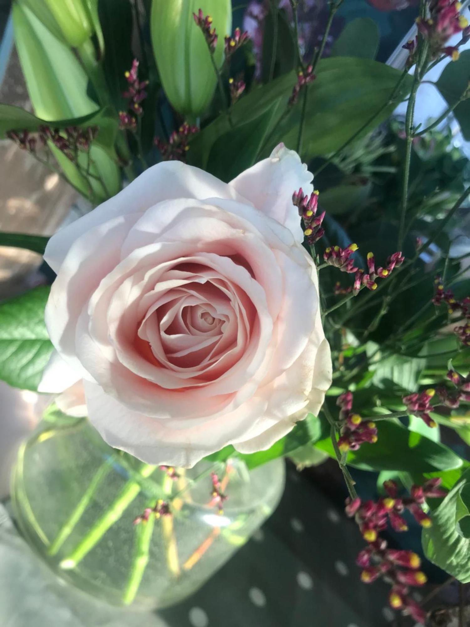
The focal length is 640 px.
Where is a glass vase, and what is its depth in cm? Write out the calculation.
Position in the image: (131, 514)
Edges: (13, 497), (253, 531)
Size in the image = √((253 - 13)² + (531 - 497)²) = 242 px
Actual size ≈ 13.1 cm
Depth = focal length · actual size / size in the image = 640 · 13.1 / 242 = 34.6 cm
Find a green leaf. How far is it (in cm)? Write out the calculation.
Position in the image: (325, 108)
Edges: (191, 143), (409, 79)
Size in the image = √((409 - 191)² + (143 - 79)²) = 227 px
Actual size ≈ 8.9 cm
Depth = focal length · actual size / size in the image = 640 · 8.9 / 227 = 25.1 cm
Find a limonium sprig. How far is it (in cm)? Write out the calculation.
Position in the image: (379, 549)
Edges: (390, 480), (395, 608)
Size in the image = √((395 - 390)² + (608 - 480)²) = 128 px
Actual size ≈ 3.8 cm
Depth = focal length · actual size / size in the image = 640 · 3.8 / 128 = 19.0 cm
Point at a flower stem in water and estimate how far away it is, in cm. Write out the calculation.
Position in the image: (106, 520)
Edges: (65, 568), (151, 465)
Size in the image = √((151 - 65)² + (568 - 465)²) = 134 px
Actual size ≈ 6.9 cm
Depth = focal length · actual size / size in the image = 640 · 6.9 / 134 = 33.0 cm
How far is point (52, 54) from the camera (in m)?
0.268
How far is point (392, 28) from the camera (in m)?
0.351
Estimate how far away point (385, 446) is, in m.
0.259
